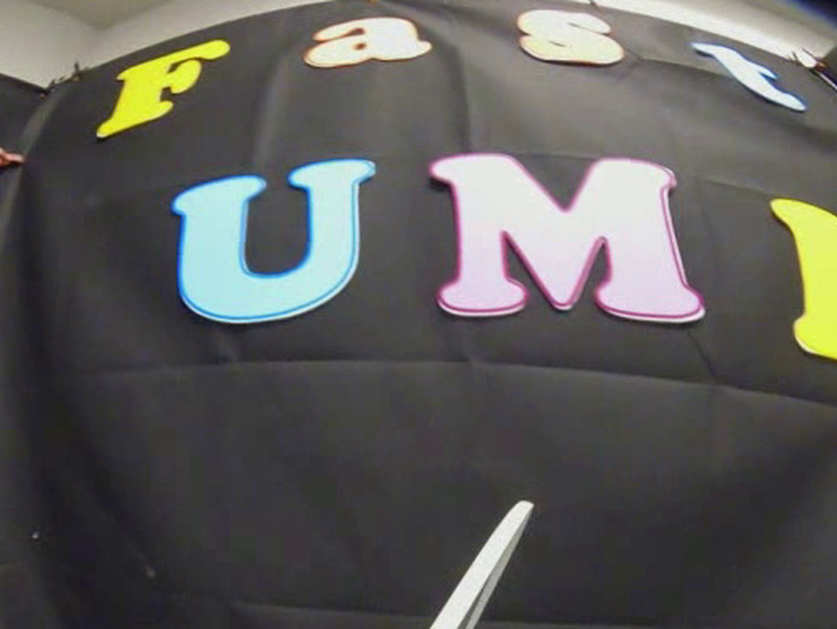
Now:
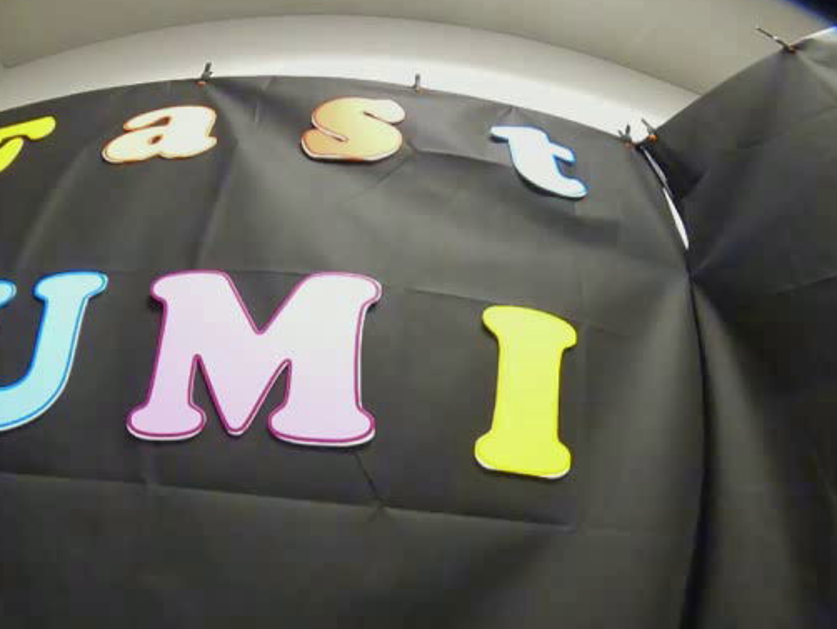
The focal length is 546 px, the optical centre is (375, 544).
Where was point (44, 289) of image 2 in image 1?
[300, 178]
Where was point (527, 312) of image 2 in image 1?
[806, 207]
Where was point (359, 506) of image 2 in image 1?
[697, 383]
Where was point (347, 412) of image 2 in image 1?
[674, 289]
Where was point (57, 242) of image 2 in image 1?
[296, 137]
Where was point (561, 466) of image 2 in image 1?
out of view
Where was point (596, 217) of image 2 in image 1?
[823, 128]
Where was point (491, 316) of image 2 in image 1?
[777, 207]
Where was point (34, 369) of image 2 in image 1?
[313, 253]
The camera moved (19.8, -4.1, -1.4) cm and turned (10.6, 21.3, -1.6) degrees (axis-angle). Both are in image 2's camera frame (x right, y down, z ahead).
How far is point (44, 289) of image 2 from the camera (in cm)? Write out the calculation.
Match in image 1: (300, 178)
Lens distortion: too large to triangulate
Estimated depth ≈ 67.8 cm
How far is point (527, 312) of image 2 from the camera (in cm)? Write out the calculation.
Match in image 1: (806, 207)
Lens distortion: too large to triangulate
Estimated depth ≈ 78.3 cm
